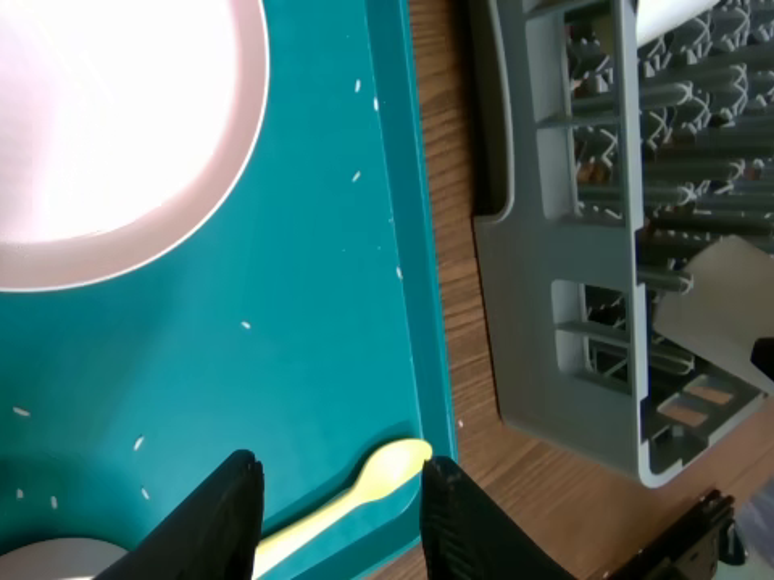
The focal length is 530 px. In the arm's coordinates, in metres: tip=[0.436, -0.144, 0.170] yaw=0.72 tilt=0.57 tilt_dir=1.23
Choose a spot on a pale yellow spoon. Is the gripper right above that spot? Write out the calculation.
Pale yellow spoon: pixel (397, 459)
Spot straight below the gripper: (159, 300)
Error right in the image: about 0.133 m
Error up in the image: about -0.110 m
Image right, in the arm's axes = (cos(yaw), sin(yaw)) = (cos(0.72), sin(0.72)) = (0.752, 0.659)
Image up, in the arm's axes = (-sin(yaw), cos(yaw)) = (-0.659, 0.752)
Move = error right * image right + error up * image up = 0.133 * (0.752, 0.659) + (-0.110) * (-0.659, 0.752) = (0.173, 0.005) m
New position = tip + move = (0.436, -0.144) + (0.173, 0.005) = (0.609, -0.139) m
Length of the move = sqrt(0.173^2 + 0.005^2) = 0.173 m
Lined up (within 0.02 m)? 0.173 >= 0.02, so no
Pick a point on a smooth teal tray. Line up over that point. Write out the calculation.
Smooth teal tray: pixel (128, 356)
Spot straight below the gripper: (159, 300)
Error right in the image: about -0.015 m
Error up in the image: about -0.025 m
Image right, in the arm's axes = (cos(yaw), sin(yaw)) = (cos(0.72), sin(0.72)) = (0.752, 0.659)
Image up, in the arm's axes = (-sin(yaw), cos(yaw)) = (-0.659, 0.752)
Move = error right * image right + error up * image up = -0.015 * (0.752, 0.659) + (-0.025) * (-0.659, 0.752) = (0.005, -0.029) m
New position = tip + move = (0.436, -0.144) + (0.005, -0.029) = (0.441, -0.173) m
Length of the move = sqrt(0.005^2 + (-0.029)^2) = 0.029 m
Lined up to begin with (within 0.02 m)? 0.029 >= 0.02, so no
